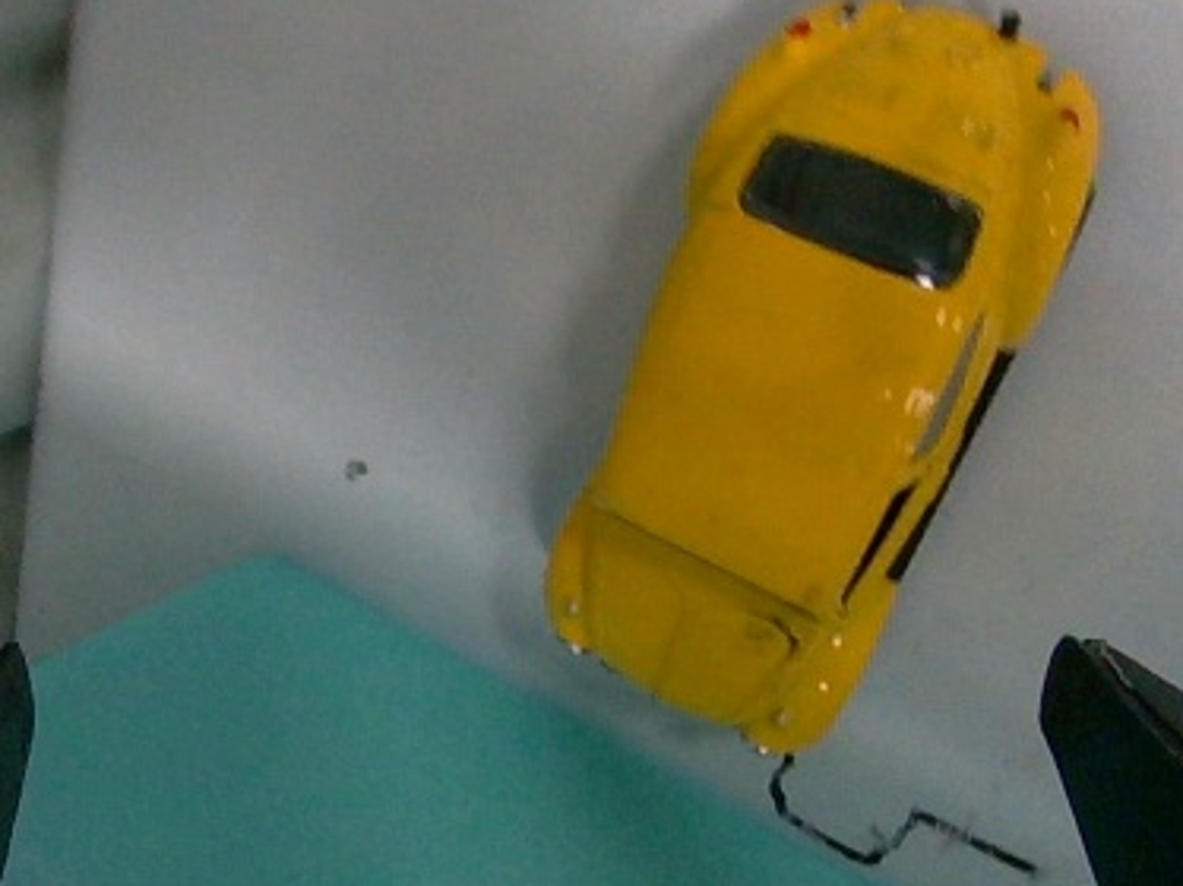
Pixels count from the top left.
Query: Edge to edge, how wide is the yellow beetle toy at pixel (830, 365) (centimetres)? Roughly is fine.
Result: 4 centimetres.
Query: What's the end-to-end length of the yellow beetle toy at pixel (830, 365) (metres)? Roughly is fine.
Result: 0.09 metres.
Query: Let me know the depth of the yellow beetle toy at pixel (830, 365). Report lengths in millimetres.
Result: 144 millimetres.
